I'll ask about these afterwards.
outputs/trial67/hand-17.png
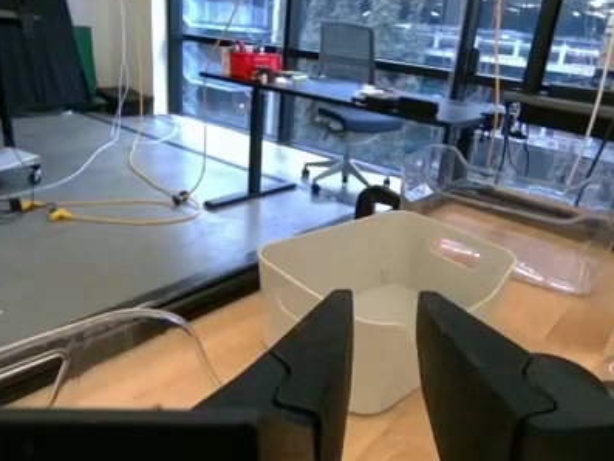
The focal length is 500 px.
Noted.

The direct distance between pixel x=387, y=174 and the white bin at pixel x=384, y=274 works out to 3.46 m.
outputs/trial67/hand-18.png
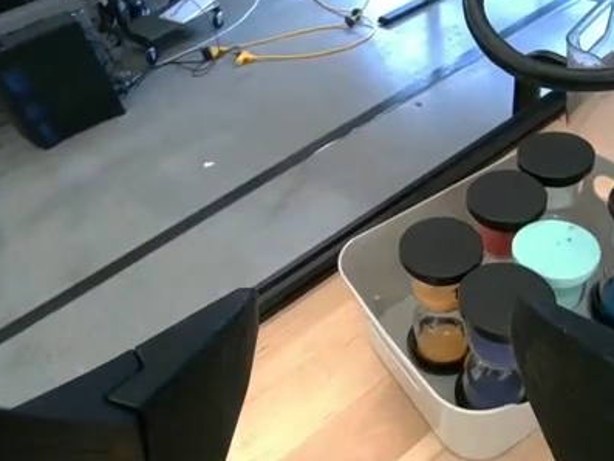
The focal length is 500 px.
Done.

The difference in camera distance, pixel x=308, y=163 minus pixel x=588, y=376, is 1.92 m.
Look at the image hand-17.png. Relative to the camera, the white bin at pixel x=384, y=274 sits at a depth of 0.52 m.
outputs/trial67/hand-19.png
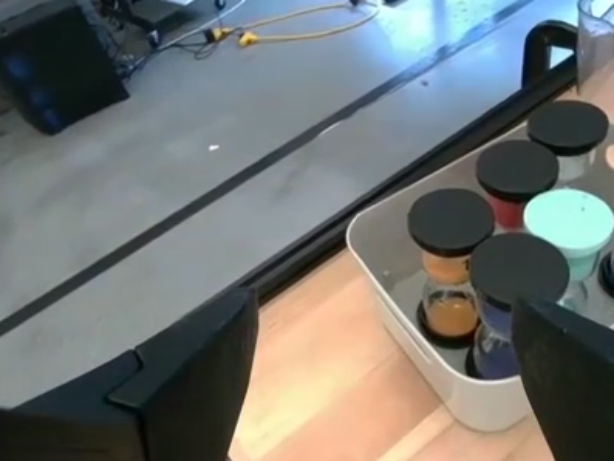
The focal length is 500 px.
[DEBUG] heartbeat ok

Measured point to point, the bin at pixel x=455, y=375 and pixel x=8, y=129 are 3.01 m apart.
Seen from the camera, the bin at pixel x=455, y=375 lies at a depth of 0.23 m.
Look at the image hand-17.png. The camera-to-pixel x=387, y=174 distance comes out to 3.90 m.
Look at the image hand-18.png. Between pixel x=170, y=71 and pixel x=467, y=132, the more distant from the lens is pixel x=170, y=71.
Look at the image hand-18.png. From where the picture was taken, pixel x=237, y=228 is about 1.81 m away.
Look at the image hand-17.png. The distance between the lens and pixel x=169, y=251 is 2.52 m.
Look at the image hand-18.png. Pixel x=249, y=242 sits 1.74 m from the camera.
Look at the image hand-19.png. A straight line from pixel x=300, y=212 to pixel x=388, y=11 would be 1.53 m long.
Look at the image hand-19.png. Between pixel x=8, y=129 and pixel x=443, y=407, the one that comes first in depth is pixel x=443, y=407.
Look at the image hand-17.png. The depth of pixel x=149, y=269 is 2.32 m.
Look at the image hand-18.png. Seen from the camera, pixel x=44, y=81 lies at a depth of 2.40 m.
